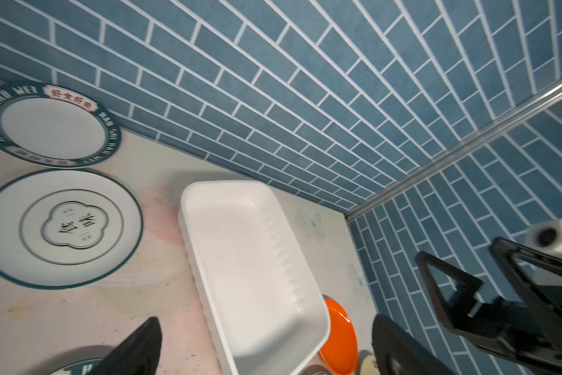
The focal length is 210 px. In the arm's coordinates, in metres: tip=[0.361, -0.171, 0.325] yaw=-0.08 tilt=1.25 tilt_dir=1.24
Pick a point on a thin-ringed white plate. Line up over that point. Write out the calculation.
Thin-ringed white plate: at (59, 224)
Going straight down, the gripper lands at: (121, 373)
Error right in the image: about -0.145 m
Error up in the image: about 0.163 m
Image right, in the arm's axes = (cos(yaw), sin(yaw)) = (cos(-0.08), sin(-0.08)) = (0.997, -0.080)
Image up, in the arm's axes = (-sin(yaw), cos(yaw)) = (0.080, 0.997)
Move = error right * image right + error up * image up = -0.145 * (0.997, -0.080) + 0.163 * (0.080, 0.997) = (-0.132, 0.174) m
New position = tip + move = (0.361, -0.171) + (-0.132, 0.174) = (0.229, 0.003) m
Length of the move = sqrt((-0.132)^2 + 0.174^2) = 0.218 m
Lined up before moving (within 0.02 m)? 0.218 >= 0.02, so no
